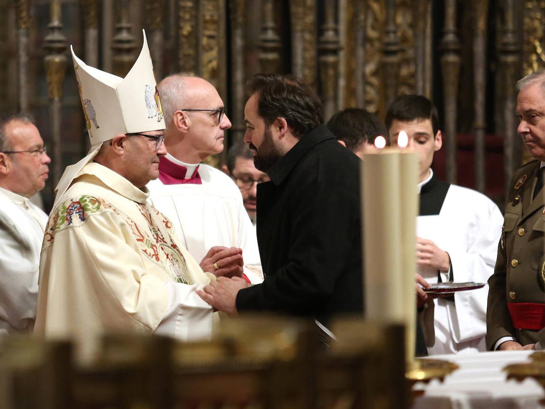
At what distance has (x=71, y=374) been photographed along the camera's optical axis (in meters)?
1.79

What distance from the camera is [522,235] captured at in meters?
6.88

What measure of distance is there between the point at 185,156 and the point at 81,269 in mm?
2874

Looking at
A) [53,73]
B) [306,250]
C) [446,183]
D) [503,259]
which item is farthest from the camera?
[53,73]

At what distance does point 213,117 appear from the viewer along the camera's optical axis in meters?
9.12

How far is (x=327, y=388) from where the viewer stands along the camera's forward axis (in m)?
2.11

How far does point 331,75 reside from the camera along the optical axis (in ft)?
39.2

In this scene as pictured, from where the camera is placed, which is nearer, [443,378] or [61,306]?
[443,378]

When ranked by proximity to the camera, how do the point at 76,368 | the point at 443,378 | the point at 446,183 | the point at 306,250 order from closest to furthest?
the point at 76,368, the point at 443,378, the point at 306,250, the point at 446,183

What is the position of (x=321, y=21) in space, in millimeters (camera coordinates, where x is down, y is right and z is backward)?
(-1289, 347, -12547)

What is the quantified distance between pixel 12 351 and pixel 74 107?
12943 mm

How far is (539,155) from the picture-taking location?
23.6 feet

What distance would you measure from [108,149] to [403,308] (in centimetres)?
450

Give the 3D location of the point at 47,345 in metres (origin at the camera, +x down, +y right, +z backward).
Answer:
(0.14, -0.23, -1.78)

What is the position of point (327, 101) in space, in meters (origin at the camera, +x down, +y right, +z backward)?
(-0.69, 0.37, -11.98)

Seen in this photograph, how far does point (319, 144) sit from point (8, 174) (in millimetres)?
2935

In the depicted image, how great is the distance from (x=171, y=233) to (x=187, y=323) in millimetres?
1236

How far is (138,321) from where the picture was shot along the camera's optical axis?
6.26 metres

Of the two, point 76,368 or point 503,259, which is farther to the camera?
point 503,259

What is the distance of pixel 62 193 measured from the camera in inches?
269

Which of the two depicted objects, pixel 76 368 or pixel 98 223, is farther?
pixel 98 223

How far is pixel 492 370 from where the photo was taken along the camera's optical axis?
3.24 meters

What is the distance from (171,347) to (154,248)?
490cm
